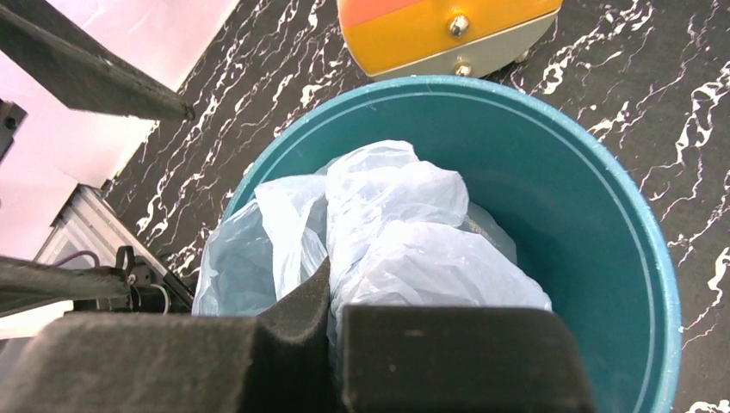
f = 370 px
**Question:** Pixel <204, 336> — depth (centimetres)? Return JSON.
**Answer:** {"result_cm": 3.2}

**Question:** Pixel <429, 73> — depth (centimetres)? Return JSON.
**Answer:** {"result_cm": 45.3}

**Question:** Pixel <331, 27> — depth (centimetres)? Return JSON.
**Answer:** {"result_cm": 60.5}

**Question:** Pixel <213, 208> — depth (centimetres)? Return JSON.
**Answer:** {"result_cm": 59.4}

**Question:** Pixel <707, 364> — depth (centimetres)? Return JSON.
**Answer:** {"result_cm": 35.7}

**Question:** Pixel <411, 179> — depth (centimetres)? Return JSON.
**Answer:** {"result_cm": 12.5}

